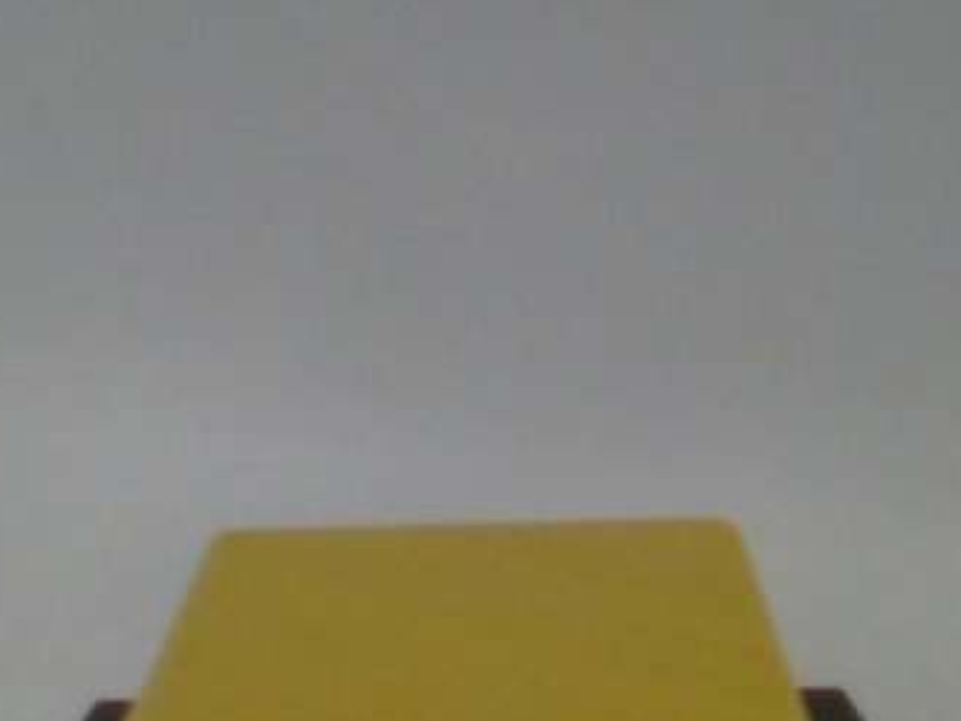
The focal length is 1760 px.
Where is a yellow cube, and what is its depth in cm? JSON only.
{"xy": [543, 673], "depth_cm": 12.1}
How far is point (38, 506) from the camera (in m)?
0.341
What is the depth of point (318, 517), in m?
0.341
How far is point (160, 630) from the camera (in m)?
0.345
